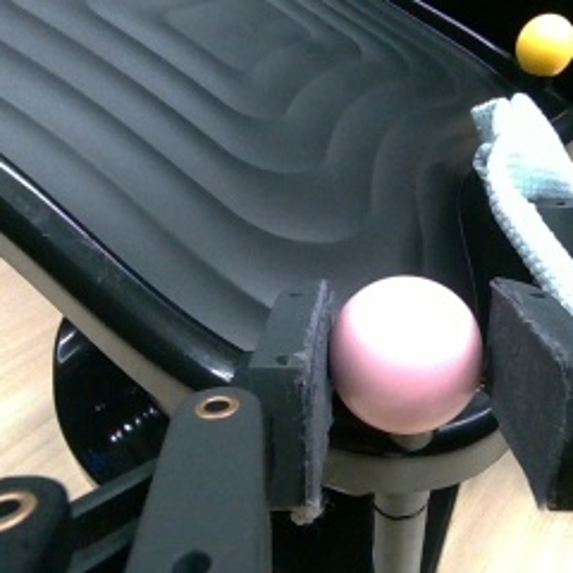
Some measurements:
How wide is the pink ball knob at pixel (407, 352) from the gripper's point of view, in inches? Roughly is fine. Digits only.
1
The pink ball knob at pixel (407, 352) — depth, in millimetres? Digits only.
92
